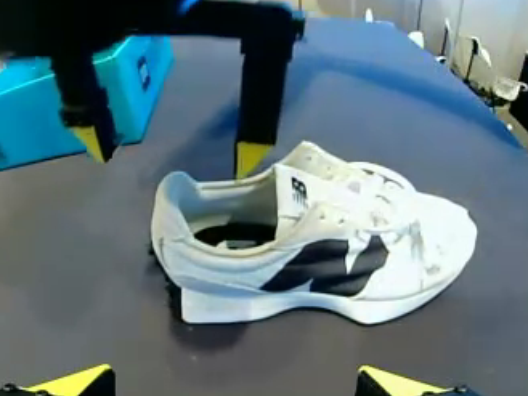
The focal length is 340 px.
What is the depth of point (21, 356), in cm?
27.2
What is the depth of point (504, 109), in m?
1.887
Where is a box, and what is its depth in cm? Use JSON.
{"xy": [10, 116], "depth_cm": 40.5}
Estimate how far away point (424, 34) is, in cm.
167.0
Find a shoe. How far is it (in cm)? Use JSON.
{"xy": [324, 231], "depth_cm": 21.9}
